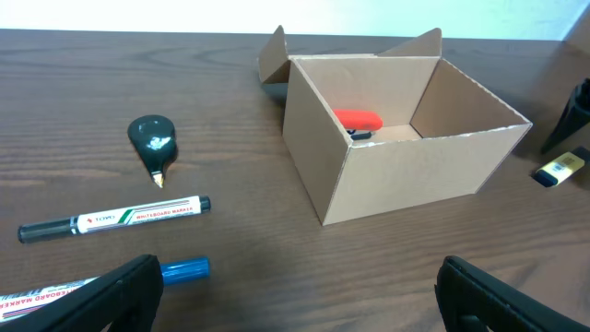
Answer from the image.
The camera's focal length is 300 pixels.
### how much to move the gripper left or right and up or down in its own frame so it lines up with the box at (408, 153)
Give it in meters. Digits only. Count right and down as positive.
(0.088, 0.022)

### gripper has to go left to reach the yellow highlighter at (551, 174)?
No

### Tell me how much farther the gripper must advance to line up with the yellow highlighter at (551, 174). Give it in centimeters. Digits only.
24.8

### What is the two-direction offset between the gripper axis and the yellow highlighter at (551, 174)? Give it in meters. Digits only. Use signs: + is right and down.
(0.308, 0.094)

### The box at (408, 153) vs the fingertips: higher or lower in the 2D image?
Higher

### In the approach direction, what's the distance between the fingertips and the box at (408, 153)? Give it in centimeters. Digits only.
14.5

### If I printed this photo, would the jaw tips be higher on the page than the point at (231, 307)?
Yes

